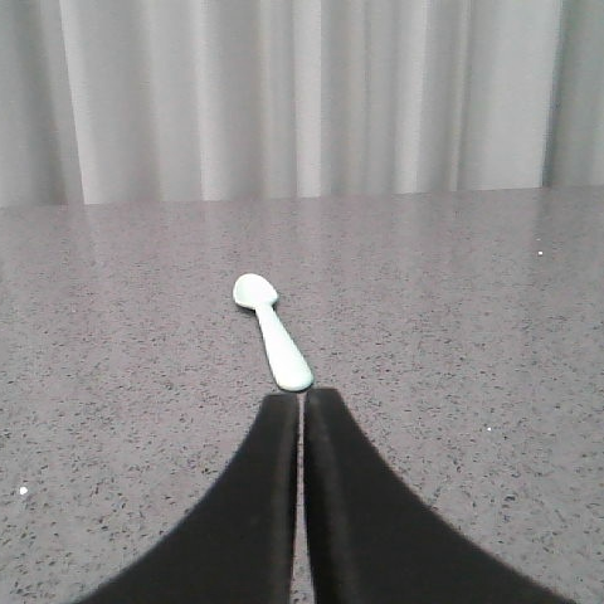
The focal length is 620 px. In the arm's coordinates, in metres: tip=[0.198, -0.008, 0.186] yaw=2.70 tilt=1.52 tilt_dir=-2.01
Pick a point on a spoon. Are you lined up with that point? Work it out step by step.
Spoon: at (271, 329)
Spot straight below the gripper: below the picture
Gap right in the picture ≈ -0.015 m
Gap up in the picture ≈ 0.263 m
Picture right, in the arm's axes = (cos(yaw), sin(yaw)) = (cos(2.70), sin(2.70)) = (-0.904, 0.427)
Picture up, in the arm's axes = (-sin(yaw), cos(yaw)) = (-0.427, -0.904)
Move = gap right * picture right + gap up * picture up = -0.015 * (-0.904, 0.427) + 0.263 * (-0.427, -0.904) = (-0.099, -0.244) m
New position = tip + move = (0.198, -0.008) + (-0.099, -0.244) = (0.099, -0.252) m
Length of the move = sqrt((-0.099)^2 + (-0.244)^2) = 0.263 m
Lined up (within 0.02 m)? 0.263 >= 0.02, so no
